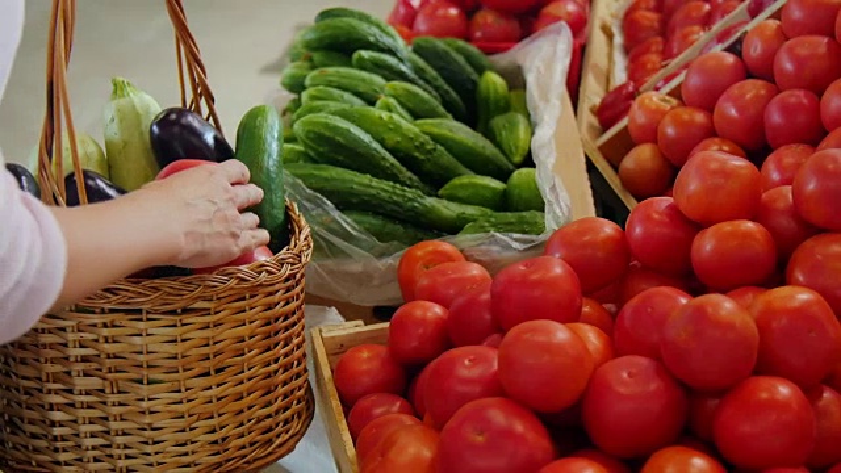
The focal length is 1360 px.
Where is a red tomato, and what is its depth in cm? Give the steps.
Location: (634, 407)
Edge pixels: (582, 414), (686, 400)
Size in pixels = √((686 - 582)² + (414 - 400)²) = 105 px
Physical size ≈ 7.8 cm
Depth = focal length × physical size / size in pixels = 1360 × 7.8 / 105 = 101.0 cm
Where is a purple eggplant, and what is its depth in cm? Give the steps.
Location: (187, 138)
Edge pixels: (150, 128), (233, 150)
Size in pixels = √((233 - 150)² + (150 - 128)²) = 86 px
Physical size ≈ 7.8 cm
Depth = focal length × physical size / size in pixels = 1360 × 7.8 / 86 = 123.3 cm
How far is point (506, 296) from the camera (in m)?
1.108
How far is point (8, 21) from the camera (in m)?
0.944
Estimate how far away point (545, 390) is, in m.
1.012
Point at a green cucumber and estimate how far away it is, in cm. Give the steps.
Location: (386, 197)
Edge pixels: (287, 168), (492, 213)
Size in pixels = √((492 - 287)² + (213 - 168)²) = 210 px
Physical size ≈ 23.7 cm
Depth = focal length × physical size / size in pixels = 1360 × 23.7 / 210 = 153.5 cm
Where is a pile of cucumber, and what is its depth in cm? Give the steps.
Location: (408, 132)
Edge pixels: (292, 61), (544, 224)
Size in pixels = √((544 - 292)² + (224 - 61)²) = 300 px
Physical size ≈ 36.6 cm
Depth = focal length × physical size / size in pixels = 1360 × 36.6 / 300 = 165.9 cm
